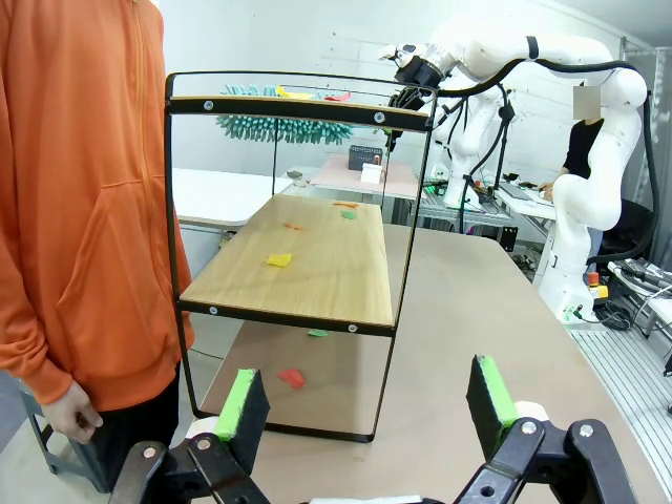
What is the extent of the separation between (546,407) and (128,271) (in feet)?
1.959

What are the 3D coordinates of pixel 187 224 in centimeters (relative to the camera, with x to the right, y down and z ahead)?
(-43.8, -13.2, 99.5)

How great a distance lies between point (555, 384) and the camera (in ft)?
1.649

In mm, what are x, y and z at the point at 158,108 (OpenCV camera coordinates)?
(-279, -243, 486)

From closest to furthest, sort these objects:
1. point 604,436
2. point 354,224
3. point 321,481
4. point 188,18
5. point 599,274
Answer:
point 604,436
point 321,481
point 354,224
point 599,274
point 188,18

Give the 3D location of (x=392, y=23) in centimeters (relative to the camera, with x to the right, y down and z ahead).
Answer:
(43.9, -226.0, 294.1)

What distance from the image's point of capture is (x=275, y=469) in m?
0.350

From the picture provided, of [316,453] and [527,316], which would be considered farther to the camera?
[527,316]

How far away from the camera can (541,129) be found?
126.89 inches

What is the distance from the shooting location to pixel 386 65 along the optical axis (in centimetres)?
311.9

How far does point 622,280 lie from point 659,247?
7.482 ft

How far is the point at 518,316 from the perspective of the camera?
0.684 metres

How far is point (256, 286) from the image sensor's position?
366 mm

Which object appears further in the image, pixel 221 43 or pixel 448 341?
pixel 221 43

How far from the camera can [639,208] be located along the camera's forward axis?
7.252 feet

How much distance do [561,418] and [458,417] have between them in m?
0.155

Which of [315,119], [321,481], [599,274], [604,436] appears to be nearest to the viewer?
[604,436]

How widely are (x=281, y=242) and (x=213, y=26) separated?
2374 millimetres

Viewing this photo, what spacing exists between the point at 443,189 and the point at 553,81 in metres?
2.165

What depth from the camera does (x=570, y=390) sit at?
19.31 inches

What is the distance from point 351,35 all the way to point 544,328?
10.757 ft

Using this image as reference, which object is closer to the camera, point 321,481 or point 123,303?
point 321,481

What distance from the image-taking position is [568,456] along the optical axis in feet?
0.271
